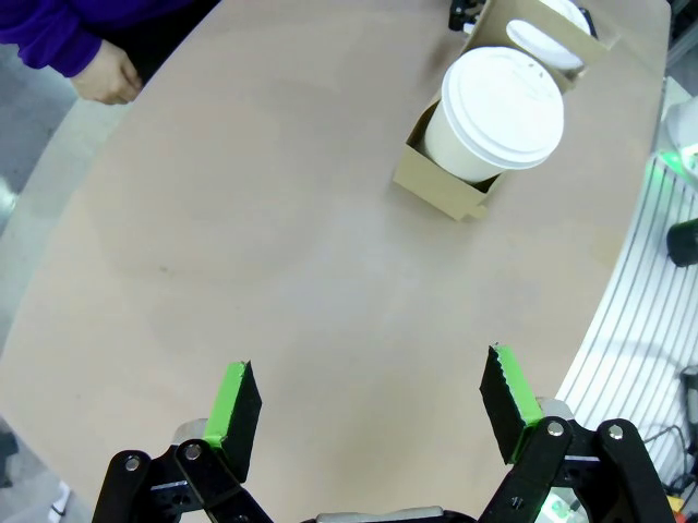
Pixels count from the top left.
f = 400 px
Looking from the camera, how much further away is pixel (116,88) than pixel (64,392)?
0.09 metres, approximately.
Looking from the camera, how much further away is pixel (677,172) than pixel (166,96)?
0.13 metres, approximately.
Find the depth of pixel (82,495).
Maybe 0.36 metres.
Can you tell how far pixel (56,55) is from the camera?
Approximately 0.37 metres.
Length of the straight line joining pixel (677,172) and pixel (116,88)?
roughly 0.97 metres
